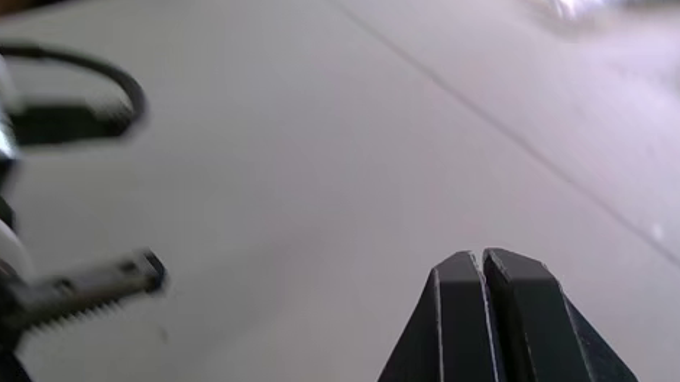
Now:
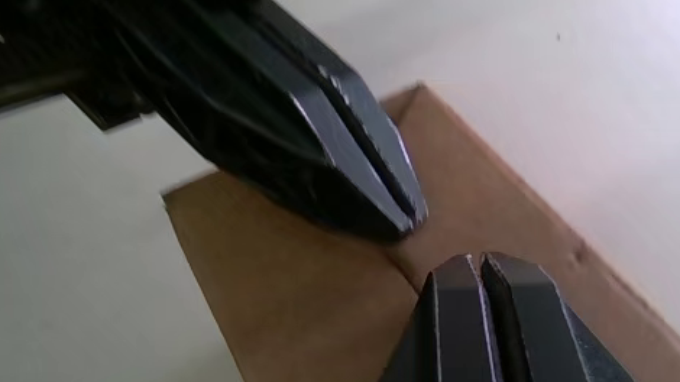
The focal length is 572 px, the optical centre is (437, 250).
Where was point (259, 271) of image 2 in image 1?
out of view
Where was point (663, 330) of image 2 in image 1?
out of view
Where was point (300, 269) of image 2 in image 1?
out of view
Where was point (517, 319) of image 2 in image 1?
on the gripper
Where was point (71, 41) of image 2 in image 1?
out of view
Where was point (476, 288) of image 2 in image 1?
on the gripper
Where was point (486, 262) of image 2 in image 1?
on the gripper
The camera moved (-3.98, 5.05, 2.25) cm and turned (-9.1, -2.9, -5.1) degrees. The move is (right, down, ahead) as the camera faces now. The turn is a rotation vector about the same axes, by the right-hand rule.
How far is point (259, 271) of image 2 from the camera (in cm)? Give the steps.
Same point in image 1: out of view, so can't triangulate
Depth ≈ 11.1 cm
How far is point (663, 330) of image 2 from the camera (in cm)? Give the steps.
Same point in image 1: out of view, so can't triangulate
Depth ≈ 9.9 cm
